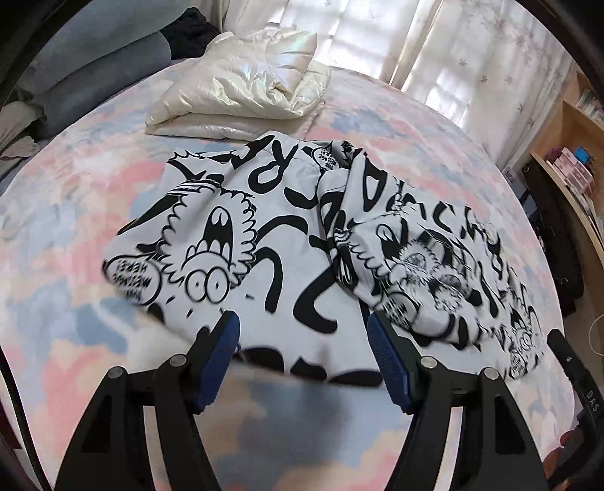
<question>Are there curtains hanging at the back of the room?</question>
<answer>Yes, there are.</answer>
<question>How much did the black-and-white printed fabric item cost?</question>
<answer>Can't tell from the photo.</answer>
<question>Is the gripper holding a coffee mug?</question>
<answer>No, it isn't.</answer>
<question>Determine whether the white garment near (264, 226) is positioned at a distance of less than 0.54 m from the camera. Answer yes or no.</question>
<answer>Yes</answer>
